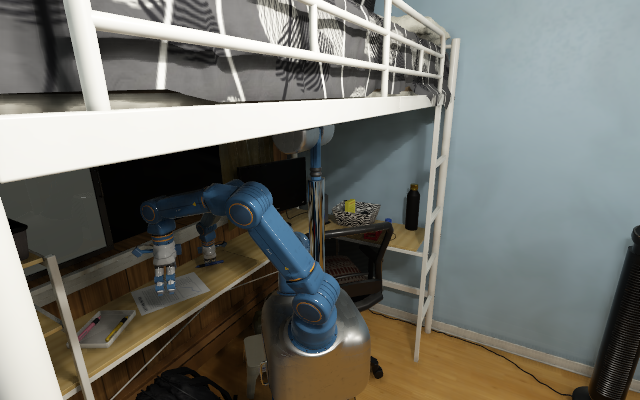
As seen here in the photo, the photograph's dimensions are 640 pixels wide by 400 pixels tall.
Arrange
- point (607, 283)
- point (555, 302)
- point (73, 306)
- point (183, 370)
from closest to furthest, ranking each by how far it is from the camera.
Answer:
point (73, 306) < point (183, 370) < point (607, 283) < point (555, 302)

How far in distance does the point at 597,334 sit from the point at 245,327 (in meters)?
2.096

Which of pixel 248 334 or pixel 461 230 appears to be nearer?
pixel 461 230

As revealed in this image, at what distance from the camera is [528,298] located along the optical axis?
1.995 metres

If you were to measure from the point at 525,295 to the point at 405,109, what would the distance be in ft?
5.085

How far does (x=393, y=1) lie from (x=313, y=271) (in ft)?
2.464

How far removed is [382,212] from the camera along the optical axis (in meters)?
2.312

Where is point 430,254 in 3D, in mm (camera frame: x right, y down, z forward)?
(725, 358, 2222)

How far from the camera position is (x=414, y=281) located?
2.332 meters

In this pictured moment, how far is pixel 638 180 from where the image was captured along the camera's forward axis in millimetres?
1608

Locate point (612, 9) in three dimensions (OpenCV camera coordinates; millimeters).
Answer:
(1293, -842, 1497)

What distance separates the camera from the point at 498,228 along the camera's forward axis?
6.473 feet

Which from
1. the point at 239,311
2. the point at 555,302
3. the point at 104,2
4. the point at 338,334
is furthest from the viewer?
the point at 239,311

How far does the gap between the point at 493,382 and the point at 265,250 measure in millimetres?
1765

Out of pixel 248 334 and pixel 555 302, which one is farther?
pixel 248 334

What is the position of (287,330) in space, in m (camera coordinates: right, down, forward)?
(-0.102, 0.409, 1.062)

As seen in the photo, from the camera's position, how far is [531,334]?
2.042 metres

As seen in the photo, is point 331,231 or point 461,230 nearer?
point 331,231

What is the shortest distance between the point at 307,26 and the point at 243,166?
1.371m

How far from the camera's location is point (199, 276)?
5.311 ft

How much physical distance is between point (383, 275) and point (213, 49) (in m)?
2.208

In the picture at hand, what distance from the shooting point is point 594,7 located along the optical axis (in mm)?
1523

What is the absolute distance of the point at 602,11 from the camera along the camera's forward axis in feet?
4.968
